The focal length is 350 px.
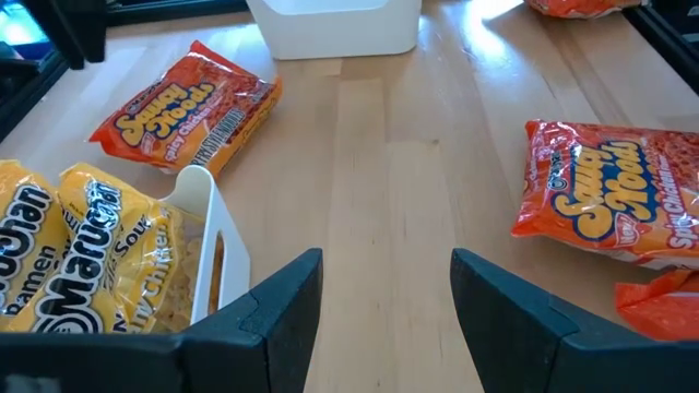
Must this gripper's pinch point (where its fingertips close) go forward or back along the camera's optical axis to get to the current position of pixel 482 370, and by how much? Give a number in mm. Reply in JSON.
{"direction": "back", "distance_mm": 24}

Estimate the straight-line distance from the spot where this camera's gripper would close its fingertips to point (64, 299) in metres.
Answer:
0.130

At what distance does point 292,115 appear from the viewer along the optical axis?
1.186 ft

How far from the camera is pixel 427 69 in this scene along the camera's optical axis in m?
0.382

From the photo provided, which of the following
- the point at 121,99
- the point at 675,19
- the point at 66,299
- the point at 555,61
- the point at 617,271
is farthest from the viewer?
the point at 675,19

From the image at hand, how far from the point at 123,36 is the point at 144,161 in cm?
35.1

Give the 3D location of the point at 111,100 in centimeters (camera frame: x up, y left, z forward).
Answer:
(11.8, 28.7, 41.7)

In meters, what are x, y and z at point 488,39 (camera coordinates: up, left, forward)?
(0.185, -0.157, 0.405)

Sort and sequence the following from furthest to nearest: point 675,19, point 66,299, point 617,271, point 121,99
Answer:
point 675,19 > point 121,99 > point 617,271 > point 66,299

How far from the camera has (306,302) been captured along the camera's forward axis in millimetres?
83

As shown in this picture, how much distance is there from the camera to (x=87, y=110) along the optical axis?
0.410 metres

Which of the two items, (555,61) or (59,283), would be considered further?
(555,61)

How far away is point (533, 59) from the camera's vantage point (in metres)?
0.372

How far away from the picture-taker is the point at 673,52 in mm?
350

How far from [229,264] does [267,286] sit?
150mm

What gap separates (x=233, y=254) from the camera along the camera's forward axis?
8.73 inches

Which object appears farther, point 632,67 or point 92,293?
point 632,67

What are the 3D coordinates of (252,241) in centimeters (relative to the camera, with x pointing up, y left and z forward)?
(-3.2, 7.7, 27.2)

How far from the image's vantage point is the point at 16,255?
16.7 cm

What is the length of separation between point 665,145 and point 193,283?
312 mm

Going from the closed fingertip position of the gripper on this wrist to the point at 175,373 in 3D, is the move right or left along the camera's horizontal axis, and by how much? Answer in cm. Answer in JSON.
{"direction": "left", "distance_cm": 2.8}

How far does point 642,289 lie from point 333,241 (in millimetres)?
180

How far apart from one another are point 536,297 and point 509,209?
20.8cm

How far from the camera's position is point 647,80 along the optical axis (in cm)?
33.3

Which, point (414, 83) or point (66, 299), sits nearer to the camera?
point (66, 299)

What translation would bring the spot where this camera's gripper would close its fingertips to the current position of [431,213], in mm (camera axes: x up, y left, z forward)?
(9, -50, 160)

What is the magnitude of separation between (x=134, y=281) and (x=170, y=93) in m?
0.208
